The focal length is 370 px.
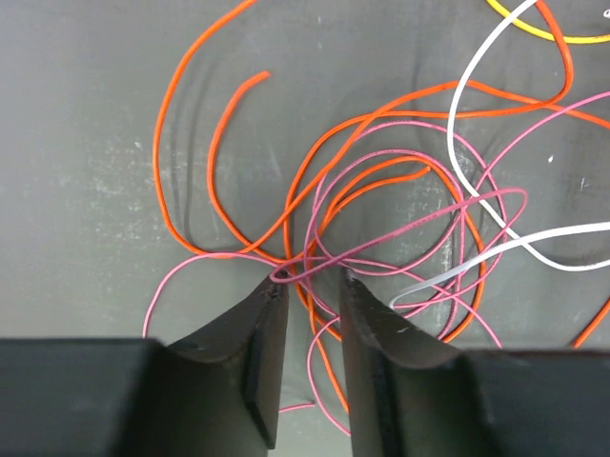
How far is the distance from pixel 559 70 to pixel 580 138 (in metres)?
0.027

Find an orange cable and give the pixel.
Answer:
[157,125]

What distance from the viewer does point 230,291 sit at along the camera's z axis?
15.5cm

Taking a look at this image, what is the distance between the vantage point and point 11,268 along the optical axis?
154 millimetres

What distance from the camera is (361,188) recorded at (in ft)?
0.473

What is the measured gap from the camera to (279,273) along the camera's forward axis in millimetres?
139

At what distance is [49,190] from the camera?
147mm

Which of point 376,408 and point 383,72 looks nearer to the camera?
point 376,408

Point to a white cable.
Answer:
(455, 104)

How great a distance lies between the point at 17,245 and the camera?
0.499 ft

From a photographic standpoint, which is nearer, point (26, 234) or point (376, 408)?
point (376, 408)

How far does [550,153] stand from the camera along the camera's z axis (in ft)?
0.459

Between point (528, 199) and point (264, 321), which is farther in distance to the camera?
point (528, 199)

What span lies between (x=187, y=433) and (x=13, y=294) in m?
0.157

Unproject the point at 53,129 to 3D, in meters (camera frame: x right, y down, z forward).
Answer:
(-0.099, -0.038, 0.142)

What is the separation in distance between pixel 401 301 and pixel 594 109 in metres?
0.102

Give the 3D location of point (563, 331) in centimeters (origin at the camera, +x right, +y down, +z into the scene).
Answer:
(10.7, 4.3, 15.6)

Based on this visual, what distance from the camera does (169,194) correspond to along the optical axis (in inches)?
5.76

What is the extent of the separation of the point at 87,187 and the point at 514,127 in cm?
16.6

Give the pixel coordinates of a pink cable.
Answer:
[457, 205]
